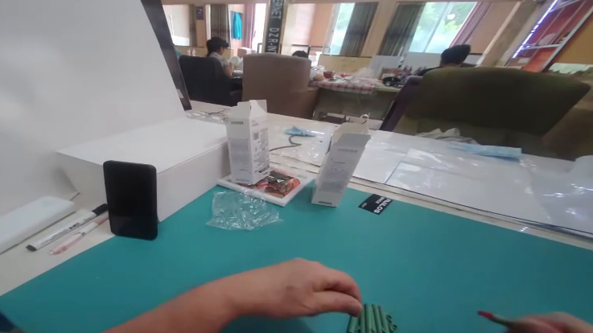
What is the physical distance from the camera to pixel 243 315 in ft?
0.612

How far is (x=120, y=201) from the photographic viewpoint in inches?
13.79

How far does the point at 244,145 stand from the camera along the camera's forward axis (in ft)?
1.670

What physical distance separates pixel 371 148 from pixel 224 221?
708 millimetres

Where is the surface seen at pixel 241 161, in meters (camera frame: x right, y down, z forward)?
(-0.118, -0.013, 0.531)

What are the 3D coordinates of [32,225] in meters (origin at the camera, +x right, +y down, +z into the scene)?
(-0.442, 0.129, 0.342)

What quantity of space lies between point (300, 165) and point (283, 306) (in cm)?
56.0

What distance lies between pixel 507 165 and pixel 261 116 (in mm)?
892

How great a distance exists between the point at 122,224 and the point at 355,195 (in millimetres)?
493

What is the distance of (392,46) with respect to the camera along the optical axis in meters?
6.630

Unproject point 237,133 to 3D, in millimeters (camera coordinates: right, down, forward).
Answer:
(-121, -86, 503)

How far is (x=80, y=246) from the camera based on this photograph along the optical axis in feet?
1.097

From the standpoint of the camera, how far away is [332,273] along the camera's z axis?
232 mm

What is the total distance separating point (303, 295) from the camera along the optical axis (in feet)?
0.667

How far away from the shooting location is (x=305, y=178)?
2.146 feet

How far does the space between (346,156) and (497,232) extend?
350 millimetres

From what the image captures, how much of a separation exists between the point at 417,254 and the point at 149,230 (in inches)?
18.12

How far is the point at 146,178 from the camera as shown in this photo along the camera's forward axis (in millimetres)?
349
